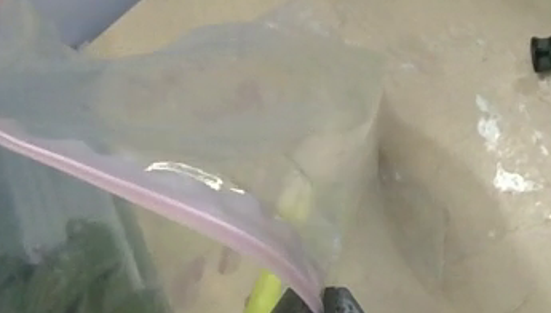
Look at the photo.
1. Find out if the surface at column 371, row 93 is farther than 400 millimetres from the camera
yes
2. Can you estimate how far the surface at column 329, row 309 is from the surface at column 371, row 93 in millimeters? Say it as you would aloud.
three hundred sixty-four millimetres
3. what depth is the surface at column 329, row 309 at
(in millimeters) Say it as you would aloud.
one hundred twenty-three millimetres
4. In the actual world, the surface at column 103, row 5 is how far from the surface at column 532, row 141 in millimeters? Say it as you would aloud.
four hundred eleven millimetres
5. What is the distance between the camera and the surface at column 377, row 296 in millimeters? Say it as you would aloud.
four hundred forty-one millimetres
6. What's the depth of the surface at column 103, row 5 in this frame in millimeters? Say it as you would aloud.
six hundred forty-five millimetres
7. The surface at column 15, row 82 is how far from the camera in millimeters? Say it as you would aloud.
one hundred fifty-nine millimetres
